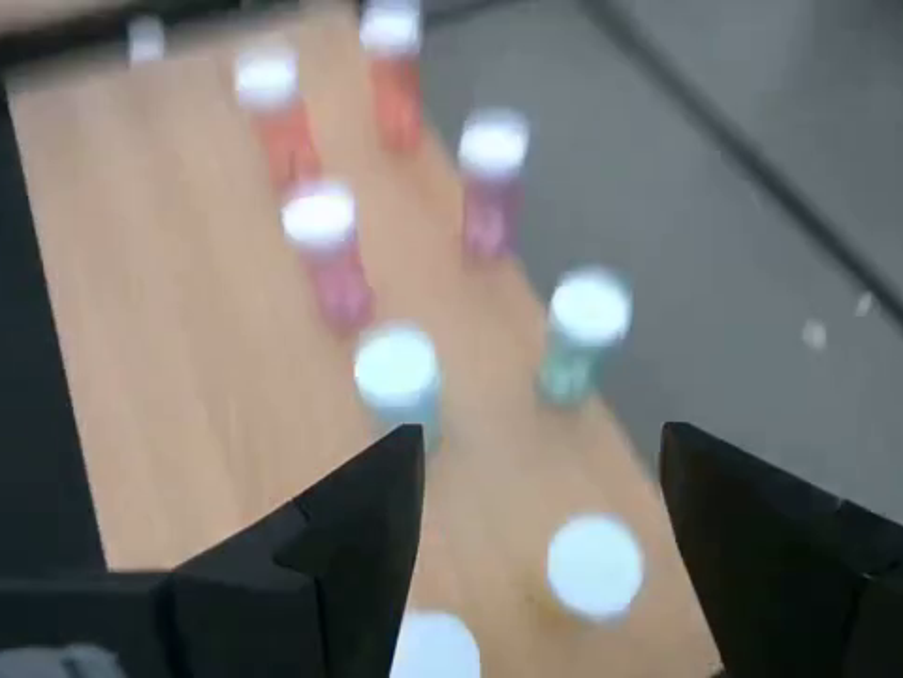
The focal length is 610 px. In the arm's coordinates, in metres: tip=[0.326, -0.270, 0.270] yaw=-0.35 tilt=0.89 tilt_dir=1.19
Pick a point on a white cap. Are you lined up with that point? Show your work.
White cap: at (595, 556)
Where the gripper would land if it went straight down: (501, 572)
Error right in the image ~ 0.023 m
Error up in the image ~ -0.005 m (as if seen from straight overhead; perspective puts the point's pixel above the landing spot)
Image right, in the arm's axes = (cos(yaw), sin(yaw)) = (cos(-0.35), sin(-0.35)) = (0.939, -0.343)
Image up, in the arm's axes = (-sin(yaw), cos(yaw)) = (0.343, 0.939)
Move = error right * image right + error up * image up = 0.023 * (0.939, -0.343) + (-0.005) * (0.343, 0.939) = (0.020, -0.013) m
Target = tip + move = (0.326, -0.270) + (0.020, -0.013) = (0.346, -0.283) m
Length of the move = sqrt(0.020**2 + (-0.013)**2) = 0.024 m
Lined up (within 0.02 m)? 0.024 >= 0.02, so no
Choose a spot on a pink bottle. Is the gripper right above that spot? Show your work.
Pink bottle: at (318, 209)
Where the gripper would land if it went straight down: (501, 572)
Error right in the image ~ -0.067 m
Error up in the image ~ 0.112 m
Image right, in the arm's axes = (cos(yaw), sin(yaw)) = (cos(-0.35), sin(-0.35)) = (0.939, -0.343)
Image up, in the arm's axes = (-sin(yaw), cos(yaw)) = (0.343, 0.939)
Move = error right * image right + error up * image up = -0.067 * (0.939, -0.343) + 0.112 * (0.343, 0.939) = (-0.024, 0.128) m
Target = tip + move = (0.326, -0.270) + (-0.024, 0.128) = (0.302, -0.142) m
Length of the move = sqrt((-0.024)**2 + 0.128**2) = 0.130 m
Lined up (within 0.02 m)? 0.130 >= 0.02, so no
